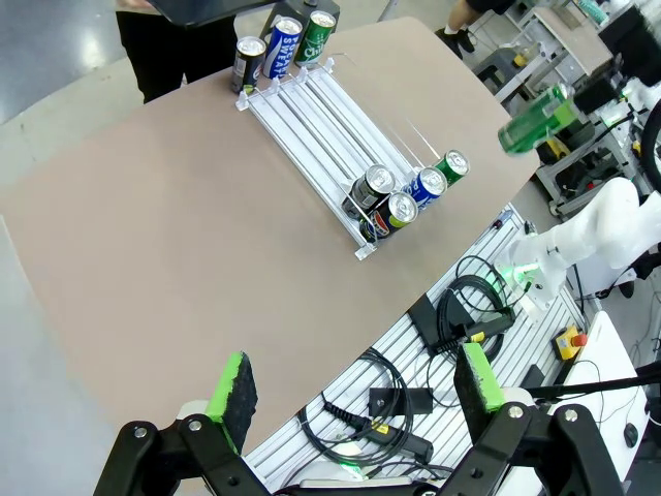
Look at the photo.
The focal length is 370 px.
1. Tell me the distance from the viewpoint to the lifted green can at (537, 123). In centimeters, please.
40.9 cm
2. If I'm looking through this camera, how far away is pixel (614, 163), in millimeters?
2077 mm
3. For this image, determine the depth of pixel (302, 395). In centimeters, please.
55.4 cm
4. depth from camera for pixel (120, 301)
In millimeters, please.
504 mm
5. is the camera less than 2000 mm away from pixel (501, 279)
yes
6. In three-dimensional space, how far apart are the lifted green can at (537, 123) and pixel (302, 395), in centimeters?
51.6 cm
